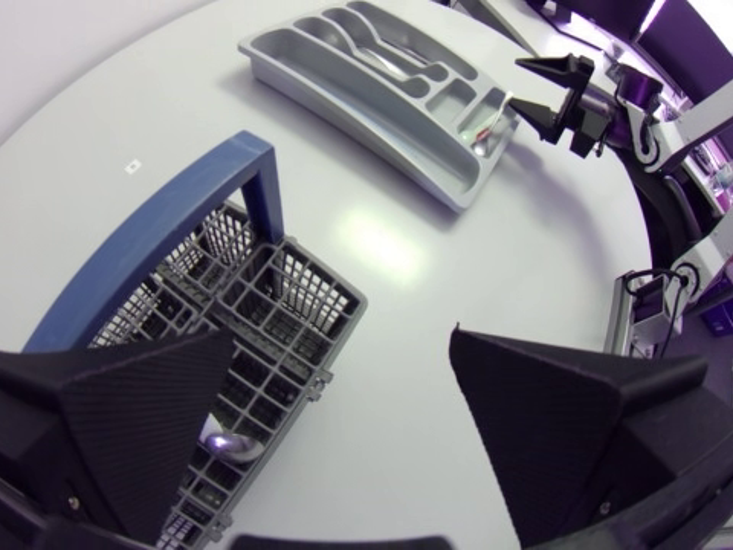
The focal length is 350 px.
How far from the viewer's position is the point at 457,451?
0.30 meters

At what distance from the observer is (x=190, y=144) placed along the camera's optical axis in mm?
347

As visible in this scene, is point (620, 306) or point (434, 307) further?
point (620, 306)

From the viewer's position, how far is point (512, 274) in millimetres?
387

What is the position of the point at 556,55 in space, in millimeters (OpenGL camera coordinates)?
(564, 609, -737)

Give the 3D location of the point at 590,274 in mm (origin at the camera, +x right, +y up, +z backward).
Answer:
(324, -5, -426)

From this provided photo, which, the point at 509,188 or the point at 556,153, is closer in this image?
the point at 509,188

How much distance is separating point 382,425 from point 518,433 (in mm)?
243

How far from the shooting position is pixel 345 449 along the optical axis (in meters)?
0.28

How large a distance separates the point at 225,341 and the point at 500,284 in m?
0.34

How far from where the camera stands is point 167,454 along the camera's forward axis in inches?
2.50

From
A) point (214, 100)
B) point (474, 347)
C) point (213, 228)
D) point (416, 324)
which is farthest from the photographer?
point (214, 100)

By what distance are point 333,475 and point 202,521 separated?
0.481ft

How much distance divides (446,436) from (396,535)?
0.11 m

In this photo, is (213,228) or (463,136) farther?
(463,136)

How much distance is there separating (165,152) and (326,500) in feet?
1.32

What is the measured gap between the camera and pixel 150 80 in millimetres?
370

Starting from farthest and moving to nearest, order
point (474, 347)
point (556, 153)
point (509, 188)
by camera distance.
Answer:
point (556, 153)
point (509, 188)
point (474, 347)

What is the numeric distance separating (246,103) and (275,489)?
0.44 metres

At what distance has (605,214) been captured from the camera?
0.49 metres

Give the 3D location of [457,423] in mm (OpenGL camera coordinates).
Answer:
(90, -145, -307)

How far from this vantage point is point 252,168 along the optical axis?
12.0 centimetres

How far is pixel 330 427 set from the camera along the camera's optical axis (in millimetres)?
281
